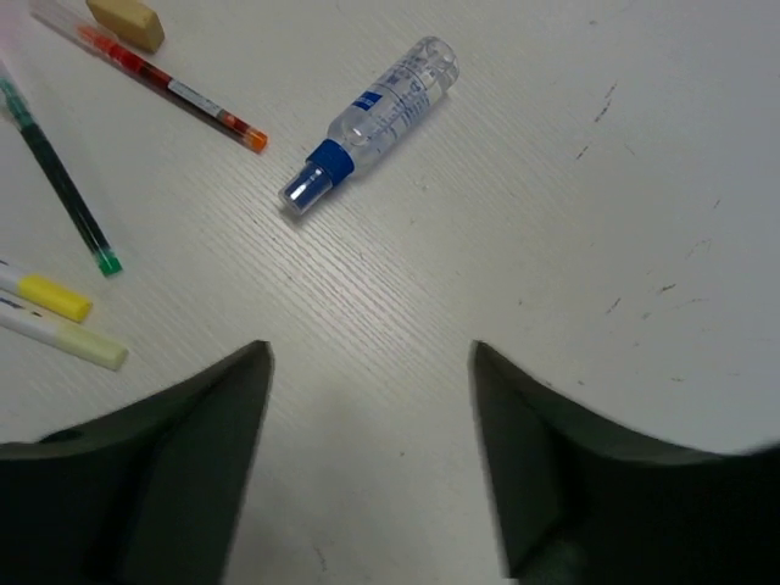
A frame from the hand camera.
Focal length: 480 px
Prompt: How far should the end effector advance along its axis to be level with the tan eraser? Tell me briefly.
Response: Approximately 0.186 meters.

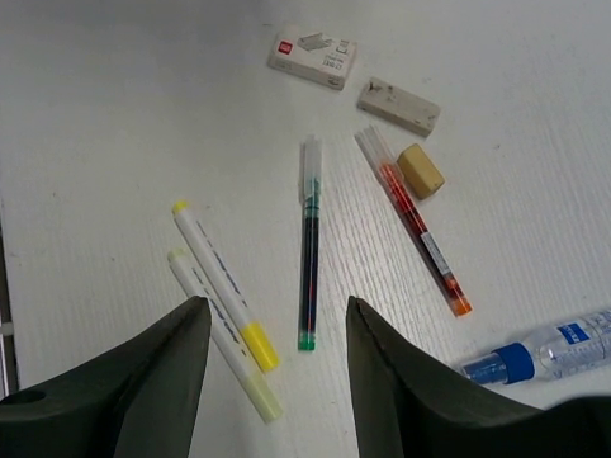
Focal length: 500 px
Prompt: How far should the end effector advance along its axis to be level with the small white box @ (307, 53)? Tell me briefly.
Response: Approximately 0.242 meters.

